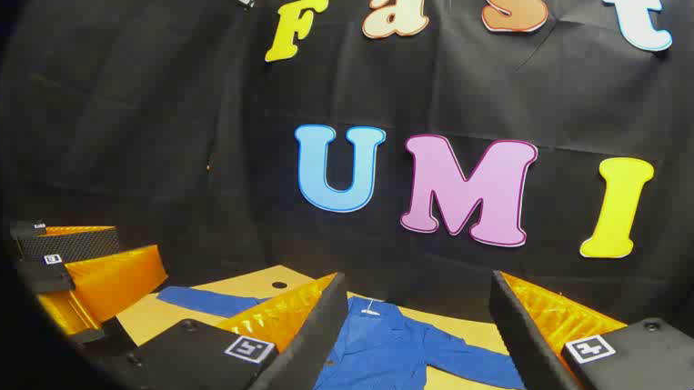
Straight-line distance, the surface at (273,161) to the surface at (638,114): 1228 millimeters.
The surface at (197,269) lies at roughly 1097 millimeters from the camera.
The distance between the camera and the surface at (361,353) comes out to 618 millimeters.
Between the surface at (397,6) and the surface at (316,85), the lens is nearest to the surface at (397,6).
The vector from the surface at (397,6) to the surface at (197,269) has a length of 1384 millimeters.
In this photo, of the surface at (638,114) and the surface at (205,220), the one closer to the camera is the surface at (638,114).
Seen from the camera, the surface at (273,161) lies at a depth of 1128 millimeters.
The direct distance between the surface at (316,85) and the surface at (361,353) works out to 958 millimeters.
